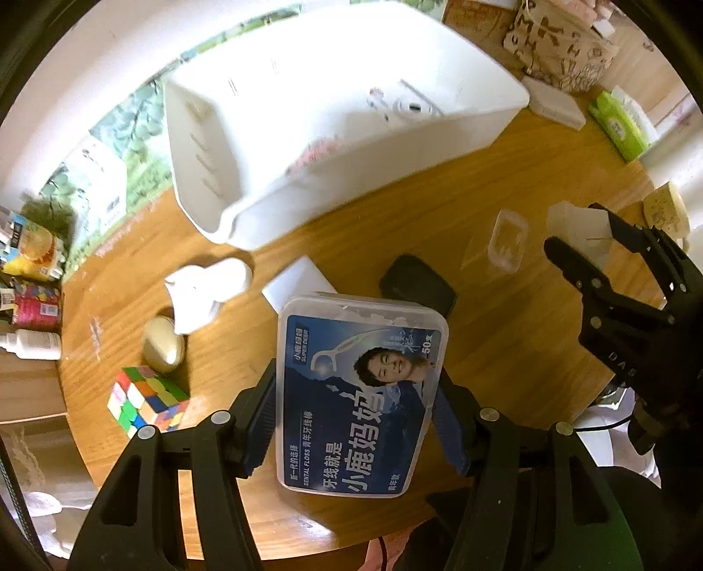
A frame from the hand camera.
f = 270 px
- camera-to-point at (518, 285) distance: 22.1 cm
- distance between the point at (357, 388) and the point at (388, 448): 3.1 cm
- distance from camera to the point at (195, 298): 20.5 cm
